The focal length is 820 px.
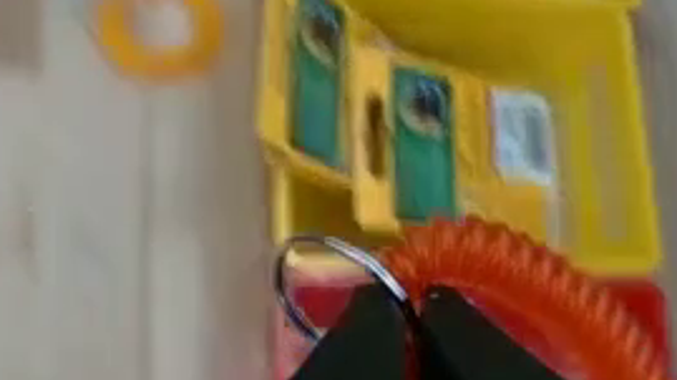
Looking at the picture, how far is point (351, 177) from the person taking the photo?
0.963 ft

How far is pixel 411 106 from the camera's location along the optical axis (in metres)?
0.316

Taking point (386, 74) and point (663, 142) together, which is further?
point (663, 142)

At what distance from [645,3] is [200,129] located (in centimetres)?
24.5

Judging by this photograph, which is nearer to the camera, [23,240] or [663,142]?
[23,240]

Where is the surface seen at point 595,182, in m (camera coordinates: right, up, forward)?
(0.108, 0.003, 0.347)

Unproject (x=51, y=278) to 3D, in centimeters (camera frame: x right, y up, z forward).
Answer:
(-10.7, -3.3, 30.2)

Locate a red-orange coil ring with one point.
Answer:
(565, 328)

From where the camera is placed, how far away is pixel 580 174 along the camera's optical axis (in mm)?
354

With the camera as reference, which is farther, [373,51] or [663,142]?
[663,142]

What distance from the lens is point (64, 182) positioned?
0.312 meters

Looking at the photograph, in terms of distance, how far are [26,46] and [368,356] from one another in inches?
11.02

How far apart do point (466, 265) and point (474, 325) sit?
0.021 metres

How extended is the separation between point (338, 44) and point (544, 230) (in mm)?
125

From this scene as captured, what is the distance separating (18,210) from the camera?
0.304m

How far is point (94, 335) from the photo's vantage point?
0.990ft

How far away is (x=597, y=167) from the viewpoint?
1.135ft

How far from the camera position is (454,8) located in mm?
330
